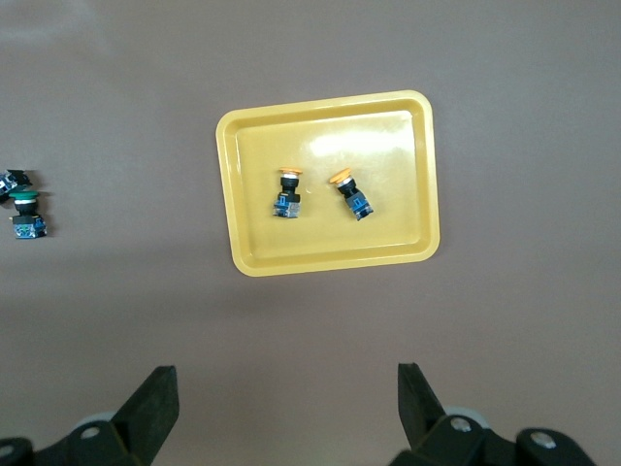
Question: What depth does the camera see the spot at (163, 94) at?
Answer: 60.6 cm

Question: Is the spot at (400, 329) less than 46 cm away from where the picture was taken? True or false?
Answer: false

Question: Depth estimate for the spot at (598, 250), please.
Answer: 60.4 cm

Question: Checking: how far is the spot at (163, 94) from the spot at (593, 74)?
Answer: 67.0 cm

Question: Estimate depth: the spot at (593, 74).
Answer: 56.5 cm

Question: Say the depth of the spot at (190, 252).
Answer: 64.2 cm

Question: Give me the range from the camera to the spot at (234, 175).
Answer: 60.6 cm

